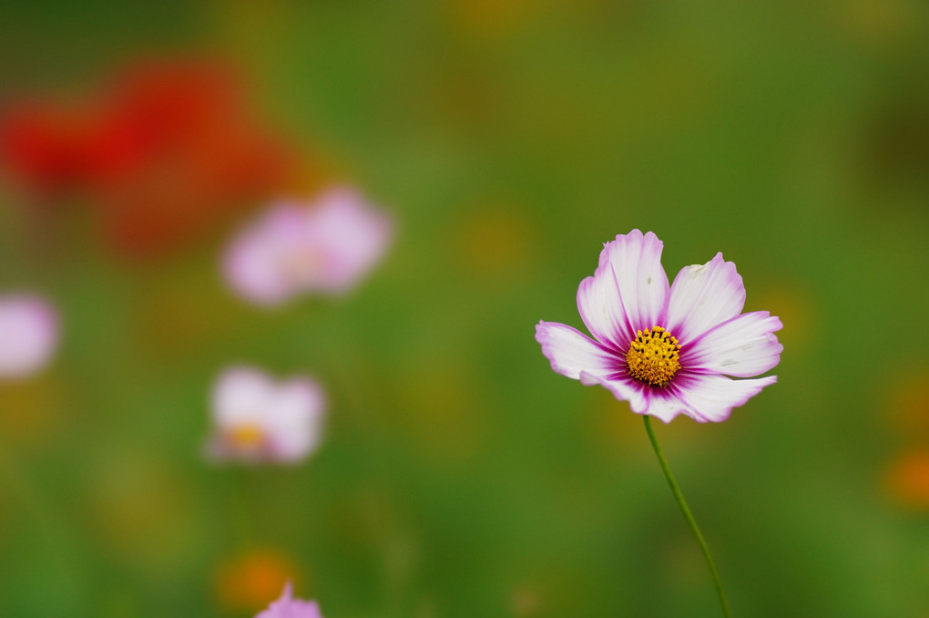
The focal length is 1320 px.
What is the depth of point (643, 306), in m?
0.330
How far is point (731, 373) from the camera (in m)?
0.320
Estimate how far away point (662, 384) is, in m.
0.328
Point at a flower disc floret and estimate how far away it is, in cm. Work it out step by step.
Position in the image: (653, 357)
Opposite edges: (652, 385), (655, 326)
Apparent span = sqrt((655 - 652)^2 + (385 - 326)^2) = 59 px
Real span: about 1.5 cm
Depth = focal length * real span / apparent span = 1320 * 1.5 / 59 = 33.6 cm
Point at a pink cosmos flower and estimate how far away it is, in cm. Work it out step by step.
Position in the image: (665, 334)
Opposite edges: (539, 323), (777, 362)
Apparent span = sqrt((777 - 539)^2 + (362 - 323)^2) = 241 px
Real span: about 6.0 cm
Depth = focal length * real span / apparent span = 1320 * 6.0 / 241 = 32.9 cm
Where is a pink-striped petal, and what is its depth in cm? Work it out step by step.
Position in the image: (625, 289)
Opposite edges: (604, 342), (649, 231)
Apparent span = sqrt((649 - 604)^2 + (342 - 231)^2) = 120 px
Real span: about 3.0 cm
Depth = focal length * real span / apparent span = 1320 * 3.0 / 120 = 33.0 cm
